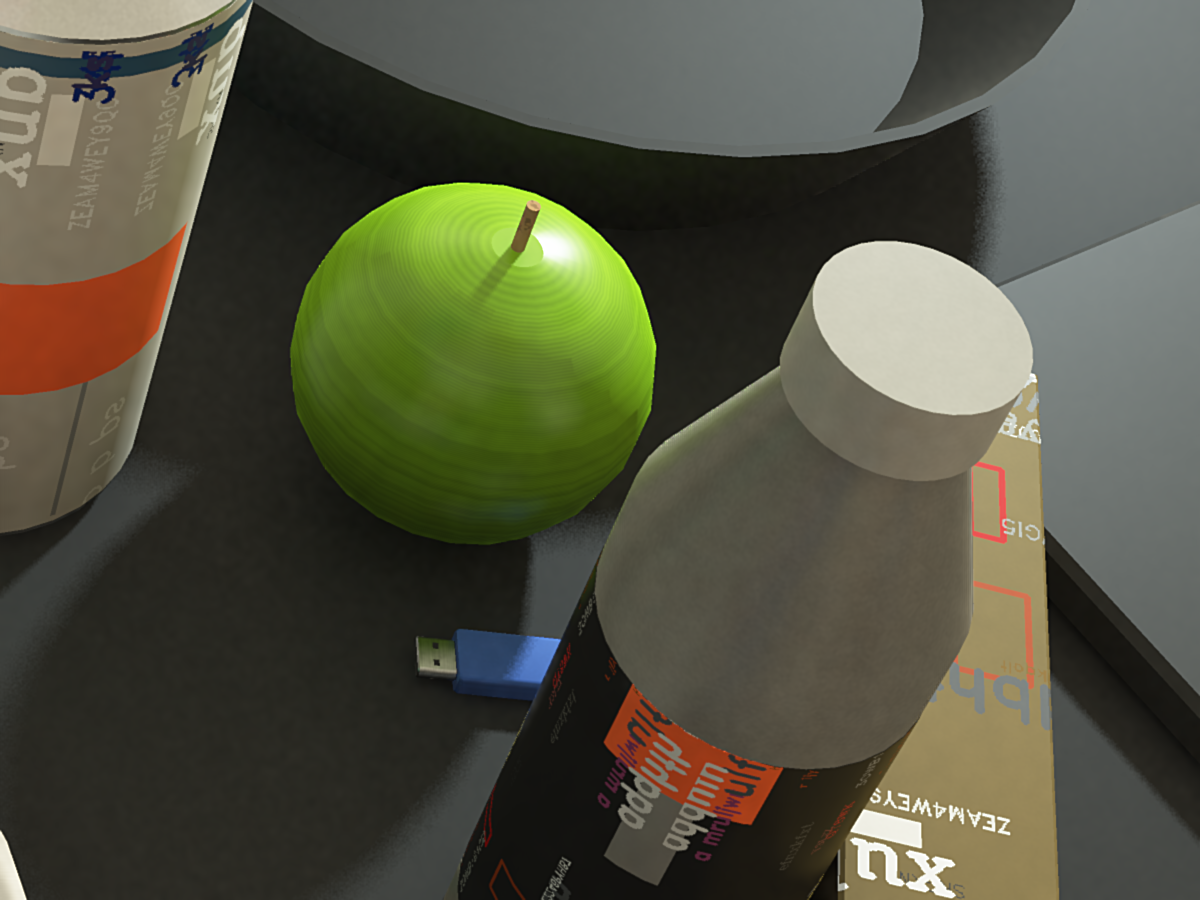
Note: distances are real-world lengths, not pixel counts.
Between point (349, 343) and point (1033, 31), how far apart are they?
196mm

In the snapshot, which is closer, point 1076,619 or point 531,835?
point 531,835

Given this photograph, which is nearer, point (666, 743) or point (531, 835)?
point (666, 743)

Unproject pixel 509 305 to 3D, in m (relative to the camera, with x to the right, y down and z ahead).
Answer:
(-0.015, -0.024, 0.514)

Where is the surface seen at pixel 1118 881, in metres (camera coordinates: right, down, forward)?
(0.092, 0.077, 0.547)

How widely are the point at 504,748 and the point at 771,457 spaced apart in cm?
14.1

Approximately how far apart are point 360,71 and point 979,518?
14.3 centimetres

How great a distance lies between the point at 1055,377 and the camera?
0.61m

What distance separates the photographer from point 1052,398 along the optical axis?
1.993 ft

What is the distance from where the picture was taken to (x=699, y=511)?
1.340 feet

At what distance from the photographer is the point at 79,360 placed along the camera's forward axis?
1.618 feet

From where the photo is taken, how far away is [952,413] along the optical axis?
384 millimetres

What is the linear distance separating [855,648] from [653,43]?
0.28 metres

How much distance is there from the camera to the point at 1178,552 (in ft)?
1.93

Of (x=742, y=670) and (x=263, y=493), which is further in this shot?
(x=263, y=493)

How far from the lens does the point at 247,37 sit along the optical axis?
0.58m

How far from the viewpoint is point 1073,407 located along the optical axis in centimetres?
60.7
